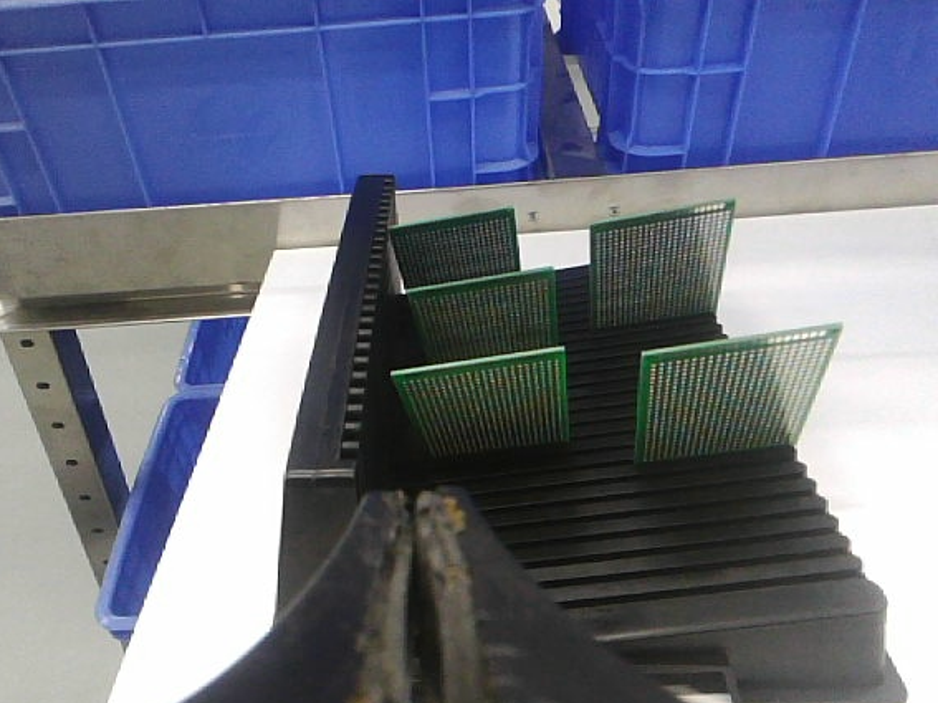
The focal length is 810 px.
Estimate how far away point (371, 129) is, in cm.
55.5
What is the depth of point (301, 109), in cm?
54.5
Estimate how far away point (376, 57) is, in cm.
52.0
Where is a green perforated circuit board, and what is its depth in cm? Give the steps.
Location: (723, 396)
Opposite edges: (637, 408), (819, 383)
Apparent size = √((819 − 637)² + (408 − 383)²) = 184 px
True size ≈ 6.3 cm
Depth = focal length × true size / apparent size = 810 × 6.3 / 184 = 27.7 cm
